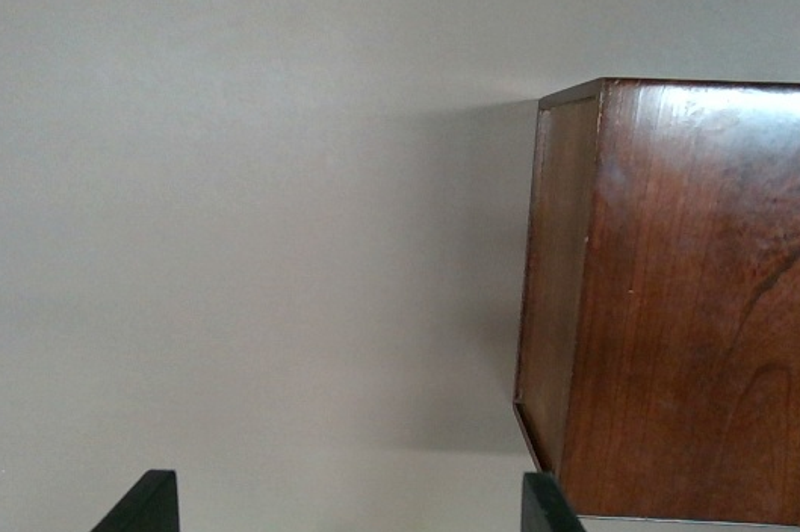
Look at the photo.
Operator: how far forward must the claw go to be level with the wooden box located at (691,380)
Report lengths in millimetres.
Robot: 281mm
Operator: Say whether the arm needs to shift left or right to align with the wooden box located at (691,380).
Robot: right
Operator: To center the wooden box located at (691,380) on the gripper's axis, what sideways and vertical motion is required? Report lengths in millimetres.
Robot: right by 245mm / down by 38mm
